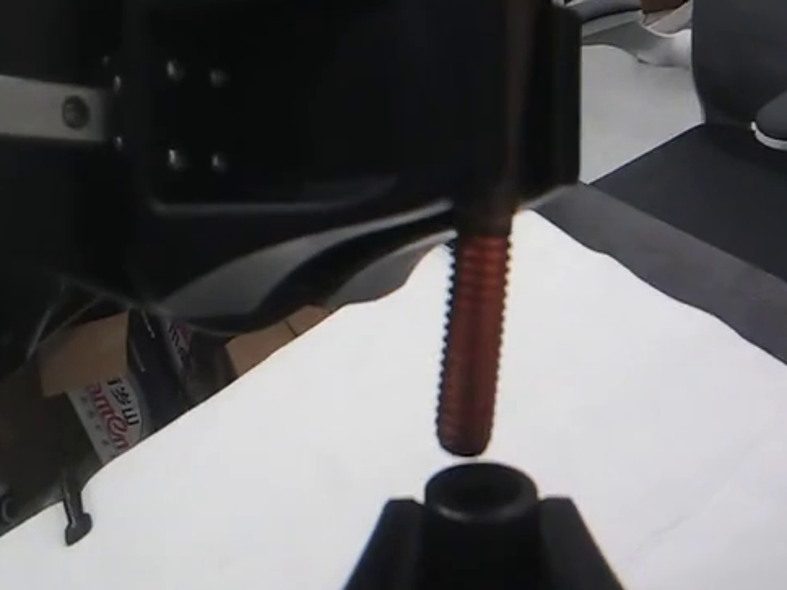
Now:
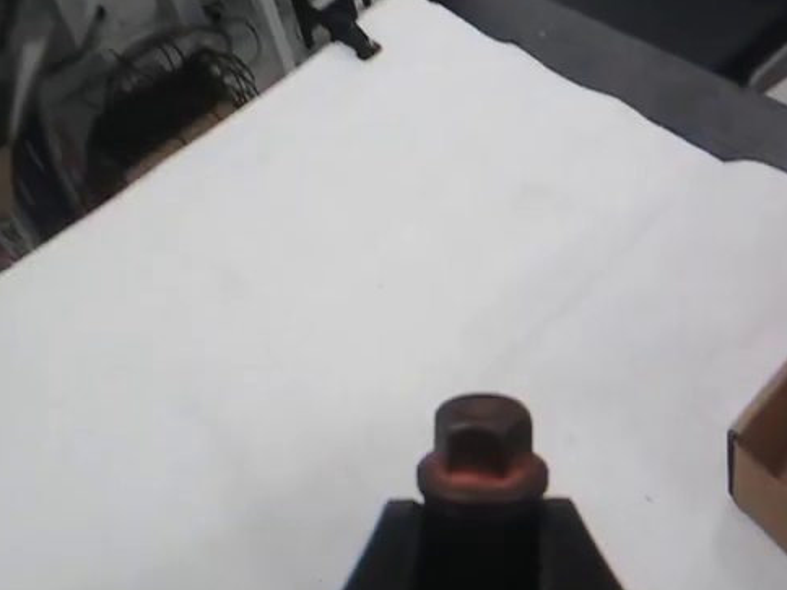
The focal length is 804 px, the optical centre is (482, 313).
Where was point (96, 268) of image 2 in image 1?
[207, 456]
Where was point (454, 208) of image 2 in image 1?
[550, 417]
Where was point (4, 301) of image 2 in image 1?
[118, 483]
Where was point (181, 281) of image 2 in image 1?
[284, 475]
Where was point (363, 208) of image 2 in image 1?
hidden
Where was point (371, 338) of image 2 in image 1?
hidden
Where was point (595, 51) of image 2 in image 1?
[689, 267]
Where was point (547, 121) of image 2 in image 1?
[642, 333]
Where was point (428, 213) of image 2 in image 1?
[524, 421]
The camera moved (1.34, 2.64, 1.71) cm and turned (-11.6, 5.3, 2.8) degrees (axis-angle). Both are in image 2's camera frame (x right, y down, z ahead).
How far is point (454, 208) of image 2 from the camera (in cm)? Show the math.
Same point in image 1: (550, 417)
Lens distortion: small
Without the rotation = (550, 417) rotated by (11.6, -5.3, -2.8) degrees = (476, 252)
Parallax in y = 252 − 208 = 44 px
Pixels from centre = 252 − 313 = -61 px
Depth = (focal length × move down − pixels from centre × move ahead) / parallax = (804 × 2.64 − (-61) × 1.71) / 44 = (2122.56 − (-104.31)) / 44 = 2226.87 / 44 = 50.6 cm
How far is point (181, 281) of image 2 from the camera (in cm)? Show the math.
Same point in image 1: (284, 475)
Lens distortion: small
Without the rotation = (284, 475) rotated by (11.6, -5.3, -2.8) degrees = (212, 323)
Parallax in y = 323 − 281 = 42 px
Pixels from centre = 323 − 313 = 10 px
Depth = (focal length × move down − pixels from centre × move ahead) / parallax = (804 × 2.64 − 10 × 1.71) / 42 = (2122.56 − 17.1) / 42 = 2105.46 / 42 = 50.1 cm
